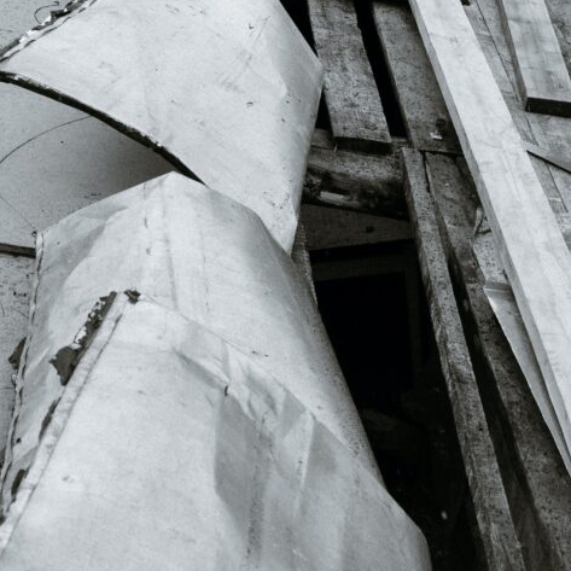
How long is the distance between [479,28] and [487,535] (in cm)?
283

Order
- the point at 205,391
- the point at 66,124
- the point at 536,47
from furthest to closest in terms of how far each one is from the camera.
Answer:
the point at 536,47
the point at 66,124
the point at 205,391

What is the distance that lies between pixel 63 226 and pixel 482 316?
1.16m

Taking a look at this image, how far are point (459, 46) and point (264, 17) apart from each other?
89 cm

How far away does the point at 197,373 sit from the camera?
7.33ft

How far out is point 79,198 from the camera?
11.4ft

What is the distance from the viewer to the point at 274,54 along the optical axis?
12.9 feet

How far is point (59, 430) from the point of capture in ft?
6.55

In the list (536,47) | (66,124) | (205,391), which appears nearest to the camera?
(205,391)

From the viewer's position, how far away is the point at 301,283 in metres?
3.13

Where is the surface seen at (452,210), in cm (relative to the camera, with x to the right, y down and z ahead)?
(52, -23, 380)

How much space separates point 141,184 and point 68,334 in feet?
2.44

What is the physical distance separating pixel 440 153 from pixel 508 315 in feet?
3.13

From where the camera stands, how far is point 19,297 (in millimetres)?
3072

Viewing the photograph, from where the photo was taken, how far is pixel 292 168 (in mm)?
3545

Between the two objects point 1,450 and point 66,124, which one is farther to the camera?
point 66,124

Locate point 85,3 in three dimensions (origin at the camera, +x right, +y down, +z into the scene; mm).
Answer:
(-587, -828, 3583)

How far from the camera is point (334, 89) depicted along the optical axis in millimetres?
4412

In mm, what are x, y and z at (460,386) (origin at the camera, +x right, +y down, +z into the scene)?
(440, 253, 3103)

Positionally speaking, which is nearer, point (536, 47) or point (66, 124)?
point (66, 124)

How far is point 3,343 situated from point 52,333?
1.44 ft

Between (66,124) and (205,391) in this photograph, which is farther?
(66,124)

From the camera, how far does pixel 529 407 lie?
3.06 m
